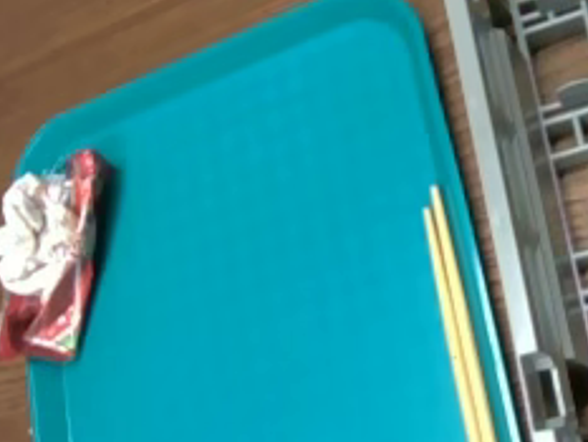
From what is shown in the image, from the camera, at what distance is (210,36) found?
55.9cm

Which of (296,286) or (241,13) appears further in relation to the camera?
(241,13)

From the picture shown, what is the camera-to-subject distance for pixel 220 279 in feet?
1.658

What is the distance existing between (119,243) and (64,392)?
3.95 inches

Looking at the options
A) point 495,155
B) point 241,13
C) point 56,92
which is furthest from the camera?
point 56,92

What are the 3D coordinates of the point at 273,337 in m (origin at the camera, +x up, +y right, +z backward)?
(-0.067, -0.010, -0.477)

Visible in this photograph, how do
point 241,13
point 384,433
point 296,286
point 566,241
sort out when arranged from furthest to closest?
point 241,13 → point 296,286 → point 384,433 → point 566,241

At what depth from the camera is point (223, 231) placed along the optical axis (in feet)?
1.682

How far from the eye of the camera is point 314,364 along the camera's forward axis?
0.458 metres

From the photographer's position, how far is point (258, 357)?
0.478 metres

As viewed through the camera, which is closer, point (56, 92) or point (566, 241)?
point (566, 241)

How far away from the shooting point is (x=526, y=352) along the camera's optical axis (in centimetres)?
29.9

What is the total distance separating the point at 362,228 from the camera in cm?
46.2

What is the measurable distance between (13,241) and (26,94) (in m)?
0.138

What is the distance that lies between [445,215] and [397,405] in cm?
10.4

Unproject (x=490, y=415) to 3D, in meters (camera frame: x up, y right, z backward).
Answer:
(-0.097, 0.098, -0.395)

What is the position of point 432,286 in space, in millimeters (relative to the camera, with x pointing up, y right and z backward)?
(-35, 74, -431)

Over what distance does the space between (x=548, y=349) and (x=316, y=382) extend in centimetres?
17.5

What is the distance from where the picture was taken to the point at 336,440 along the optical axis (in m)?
0.440

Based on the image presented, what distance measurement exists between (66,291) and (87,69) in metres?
0.163

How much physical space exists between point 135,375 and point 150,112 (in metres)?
0.169

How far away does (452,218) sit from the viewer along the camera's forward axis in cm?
43.3
